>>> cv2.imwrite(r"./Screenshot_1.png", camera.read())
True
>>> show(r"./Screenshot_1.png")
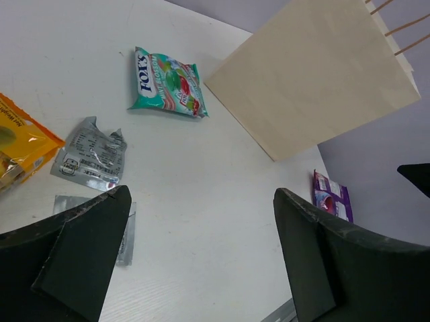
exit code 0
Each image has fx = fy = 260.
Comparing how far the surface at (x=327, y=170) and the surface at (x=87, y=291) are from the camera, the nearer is the surface at (x=87, y=291).
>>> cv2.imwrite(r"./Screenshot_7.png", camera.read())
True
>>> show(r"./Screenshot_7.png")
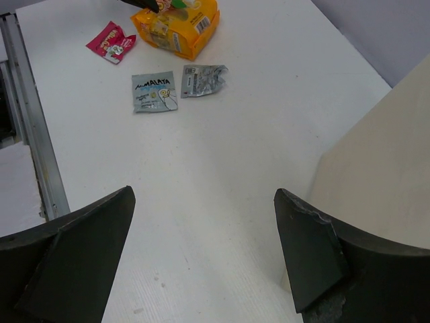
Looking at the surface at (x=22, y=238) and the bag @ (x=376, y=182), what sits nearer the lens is the surface at (x=22, y=238).
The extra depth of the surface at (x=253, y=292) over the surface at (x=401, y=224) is 22.5 centimetres.
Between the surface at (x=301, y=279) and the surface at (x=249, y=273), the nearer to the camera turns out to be the surface at (x=301, y=279).
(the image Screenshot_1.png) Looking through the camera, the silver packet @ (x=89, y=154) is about 37.7 centimetres away.
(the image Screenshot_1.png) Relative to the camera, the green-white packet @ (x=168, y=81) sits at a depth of 48.5 centimetres.
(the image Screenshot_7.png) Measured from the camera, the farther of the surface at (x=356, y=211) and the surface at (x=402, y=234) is the surface at (x=356, y=211).
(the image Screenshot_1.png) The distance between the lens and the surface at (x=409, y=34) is 68.1 centimetres.
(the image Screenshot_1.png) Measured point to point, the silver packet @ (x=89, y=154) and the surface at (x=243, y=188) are 31.1 centimetres apart.
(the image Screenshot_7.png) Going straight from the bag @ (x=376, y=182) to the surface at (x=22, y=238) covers 27.8 centimetres.
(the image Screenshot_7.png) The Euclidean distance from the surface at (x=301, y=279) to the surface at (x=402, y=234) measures 12.9 centimetres.
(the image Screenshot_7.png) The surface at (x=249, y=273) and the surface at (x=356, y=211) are 22.6 centimetres apart.
